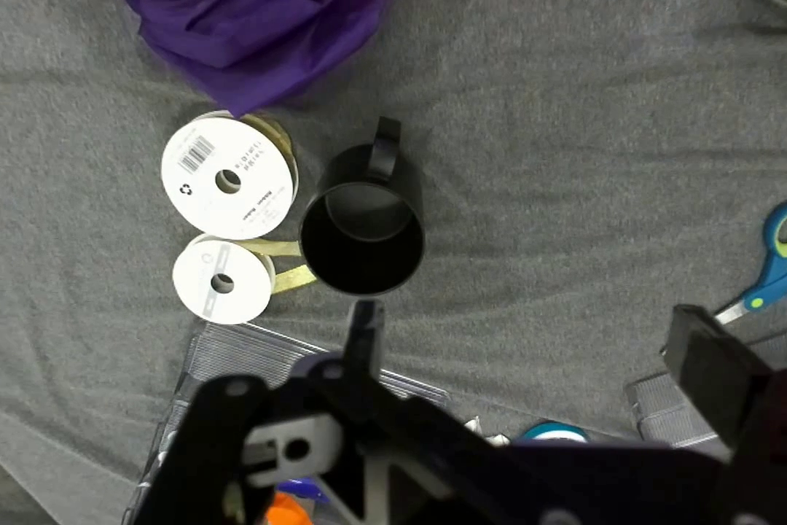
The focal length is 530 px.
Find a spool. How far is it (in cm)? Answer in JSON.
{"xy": [229, 172], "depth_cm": 42.8}
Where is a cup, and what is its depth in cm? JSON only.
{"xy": [361, 232], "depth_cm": 41.8}
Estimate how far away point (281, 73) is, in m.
0.32
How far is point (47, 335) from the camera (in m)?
0.51
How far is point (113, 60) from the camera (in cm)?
39.0
